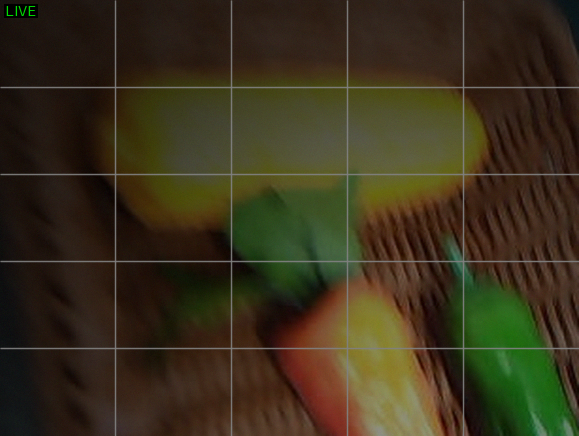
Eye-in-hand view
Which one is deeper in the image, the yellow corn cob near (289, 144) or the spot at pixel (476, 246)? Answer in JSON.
{"value": "spot at pixel (476, 246)"}

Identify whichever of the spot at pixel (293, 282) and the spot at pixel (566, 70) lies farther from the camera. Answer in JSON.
{"value": "spot at pixel (566, 70)"}

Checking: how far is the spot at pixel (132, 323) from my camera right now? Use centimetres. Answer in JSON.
{"value_cm": 25.7}

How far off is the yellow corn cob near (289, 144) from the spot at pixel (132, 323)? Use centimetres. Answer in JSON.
{"value_cm": 7.1}

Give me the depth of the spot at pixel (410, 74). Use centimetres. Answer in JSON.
{"value_cm": 31.9}

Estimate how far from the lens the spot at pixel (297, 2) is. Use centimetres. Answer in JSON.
{"value_cm": 27.6}

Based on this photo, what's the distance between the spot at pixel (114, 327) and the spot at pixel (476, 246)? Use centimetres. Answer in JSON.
{"value_cm": 14.6}

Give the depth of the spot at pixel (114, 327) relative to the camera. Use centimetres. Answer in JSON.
{"value_cm": 23.7}

